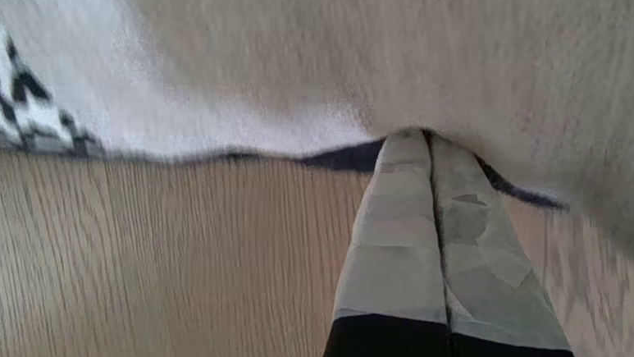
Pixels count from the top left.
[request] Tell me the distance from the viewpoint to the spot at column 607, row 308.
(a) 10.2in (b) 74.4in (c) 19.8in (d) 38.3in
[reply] (a)
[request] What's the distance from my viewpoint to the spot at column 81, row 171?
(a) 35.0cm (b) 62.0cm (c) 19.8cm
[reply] (a)
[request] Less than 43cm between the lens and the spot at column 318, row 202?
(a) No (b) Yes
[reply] (b)
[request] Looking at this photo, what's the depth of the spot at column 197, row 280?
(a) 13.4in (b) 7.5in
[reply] (a)
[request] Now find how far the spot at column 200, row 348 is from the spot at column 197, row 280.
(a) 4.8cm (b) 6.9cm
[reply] (a)
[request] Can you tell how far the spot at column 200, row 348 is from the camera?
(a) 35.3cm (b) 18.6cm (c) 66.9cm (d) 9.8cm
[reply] (a)
